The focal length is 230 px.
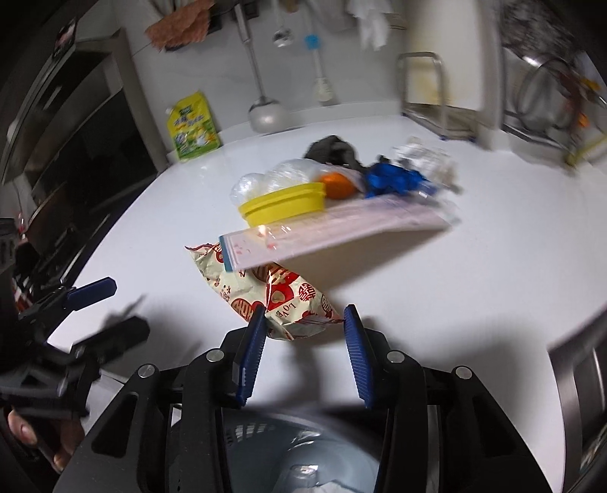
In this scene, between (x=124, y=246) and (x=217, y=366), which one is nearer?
(x=217, y=366)

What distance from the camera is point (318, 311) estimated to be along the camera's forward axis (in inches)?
4.45

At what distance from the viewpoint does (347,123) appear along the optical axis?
47.6cm

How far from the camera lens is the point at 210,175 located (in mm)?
394

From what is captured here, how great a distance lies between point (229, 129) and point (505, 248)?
2.079ft

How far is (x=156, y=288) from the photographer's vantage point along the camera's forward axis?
0.20m

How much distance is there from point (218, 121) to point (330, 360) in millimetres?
629

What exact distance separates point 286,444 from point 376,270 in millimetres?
130

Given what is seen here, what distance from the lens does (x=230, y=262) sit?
12.6 centimetres

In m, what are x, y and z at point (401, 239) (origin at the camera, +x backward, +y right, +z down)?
(-0.182, 0.080, -0.016)

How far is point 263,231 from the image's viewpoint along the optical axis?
0.15m

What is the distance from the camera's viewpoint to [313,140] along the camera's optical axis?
1.361 ft

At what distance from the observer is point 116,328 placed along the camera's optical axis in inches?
3.79

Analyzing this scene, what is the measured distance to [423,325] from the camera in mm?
128

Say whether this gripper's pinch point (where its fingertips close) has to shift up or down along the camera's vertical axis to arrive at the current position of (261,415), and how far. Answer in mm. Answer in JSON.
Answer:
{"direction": "down", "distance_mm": 50}

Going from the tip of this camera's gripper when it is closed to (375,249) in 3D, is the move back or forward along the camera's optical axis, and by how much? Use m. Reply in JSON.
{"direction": "forward", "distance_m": 0.052}

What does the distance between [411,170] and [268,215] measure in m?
0.14

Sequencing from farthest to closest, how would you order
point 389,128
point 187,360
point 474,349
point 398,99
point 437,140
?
1. point 398,99
2. point 389,128
3. point 437,140
4. point 187,360
5. point 474,349

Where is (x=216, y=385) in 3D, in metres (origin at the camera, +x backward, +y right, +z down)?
(-0.064, -0.029, 0.041)

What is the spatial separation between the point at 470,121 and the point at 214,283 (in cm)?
48.6

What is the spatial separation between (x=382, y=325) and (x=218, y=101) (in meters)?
0.63

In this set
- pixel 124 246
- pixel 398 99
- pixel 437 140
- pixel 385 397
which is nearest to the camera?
pixel 385 397

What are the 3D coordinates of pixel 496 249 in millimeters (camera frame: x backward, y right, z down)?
(-151, 165, -8)

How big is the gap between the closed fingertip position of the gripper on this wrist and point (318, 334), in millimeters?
17

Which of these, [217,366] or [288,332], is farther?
[288,332]

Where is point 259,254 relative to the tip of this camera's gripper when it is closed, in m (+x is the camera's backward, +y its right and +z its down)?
(0.000, -0.027, -0.039)

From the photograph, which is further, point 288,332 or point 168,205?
point 168,205
